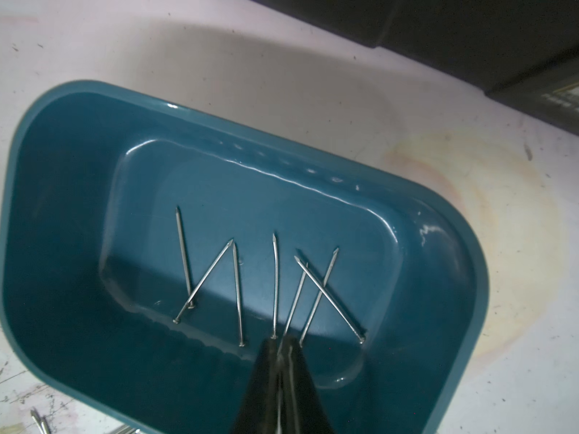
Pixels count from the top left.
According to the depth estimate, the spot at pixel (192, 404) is 15.1 cm from the camera.
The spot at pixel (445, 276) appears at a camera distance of 12.8 cm.
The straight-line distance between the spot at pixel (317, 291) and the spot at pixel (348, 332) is 3.6 cm.
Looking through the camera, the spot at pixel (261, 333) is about 18.8 cm away.
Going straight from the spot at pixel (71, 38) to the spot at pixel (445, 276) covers 29.4 cm.
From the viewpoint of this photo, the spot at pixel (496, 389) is 18.4 cm away.
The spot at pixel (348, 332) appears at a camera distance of 18.2 cm.
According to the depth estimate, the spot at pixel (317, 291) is 18.1 cm from the camera.
